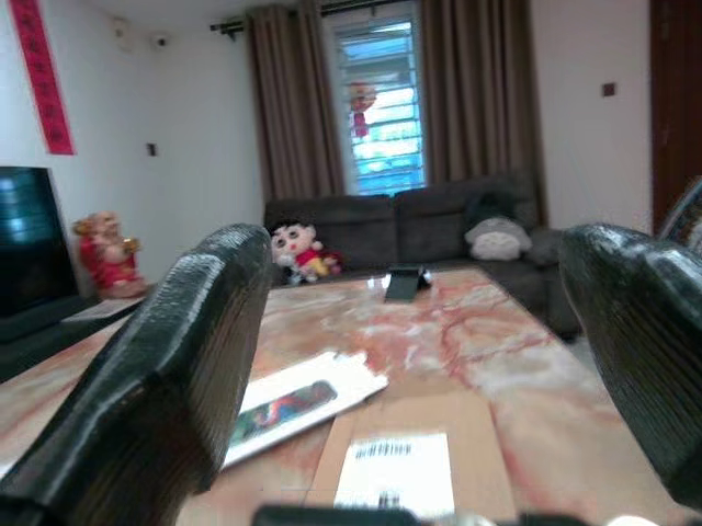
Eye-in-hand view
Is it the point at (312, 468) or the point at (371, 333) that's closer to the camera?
point at (312, 468)
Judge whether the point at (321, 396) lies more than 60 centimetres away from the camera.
Nope
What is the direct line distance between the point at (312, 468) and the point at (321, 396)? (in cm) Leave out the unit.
9.3
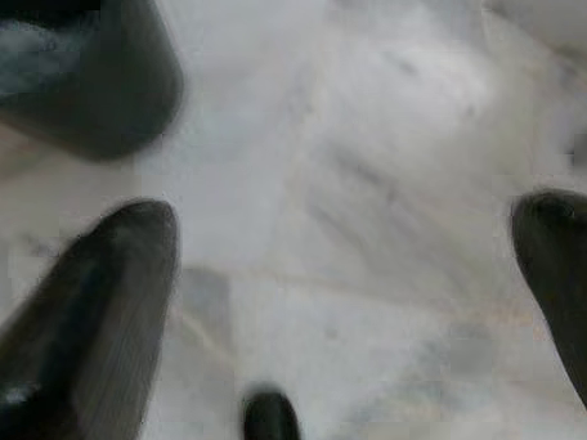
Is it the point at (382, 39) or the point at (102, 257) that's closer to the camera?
point at (102, 257)
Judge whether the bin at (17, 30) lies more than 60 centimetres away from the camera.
Yep
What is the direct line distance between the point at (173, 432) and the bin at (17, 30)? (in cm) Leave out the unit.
59.1
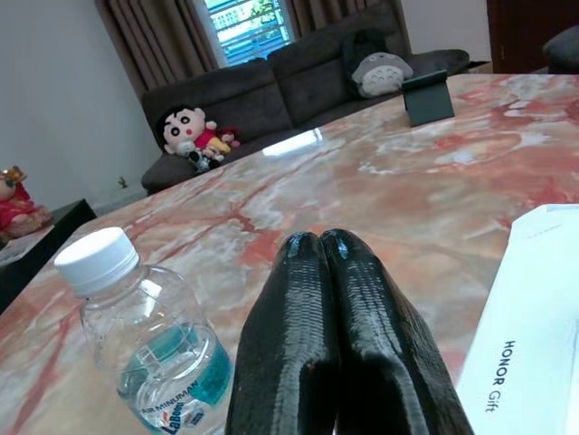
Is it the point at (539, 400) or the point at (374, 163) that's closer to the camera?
point at (539, 400)
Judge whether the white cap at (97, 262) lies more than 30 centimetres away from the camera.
Nope
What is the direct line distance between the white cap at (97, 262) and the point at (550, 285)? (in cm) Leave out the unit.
22.6
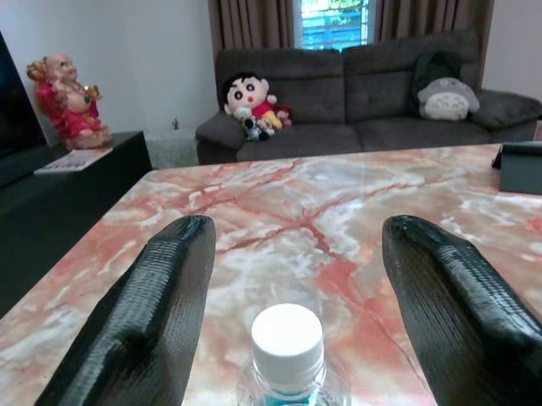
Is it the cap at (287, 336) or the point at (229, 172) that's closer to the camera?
cap at (287, 336)
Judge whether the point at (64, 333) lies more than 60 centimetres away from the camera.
Nope
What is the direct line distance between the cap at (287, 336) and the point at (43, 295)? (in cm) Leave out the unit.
38.7
